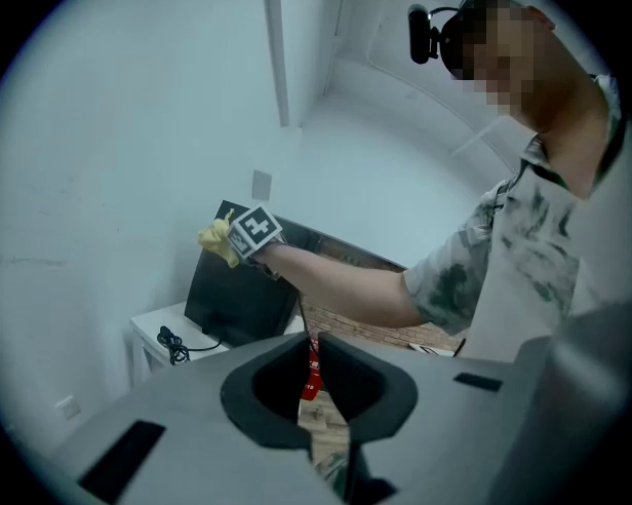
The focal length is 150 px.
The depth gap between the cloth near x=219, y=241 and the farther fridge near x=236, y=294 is 3.4 in.
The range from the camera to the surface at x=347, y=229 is 48.6 in.
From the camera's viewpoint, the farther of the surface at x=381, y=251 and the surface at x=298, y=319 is the surface at x=381, y=251.
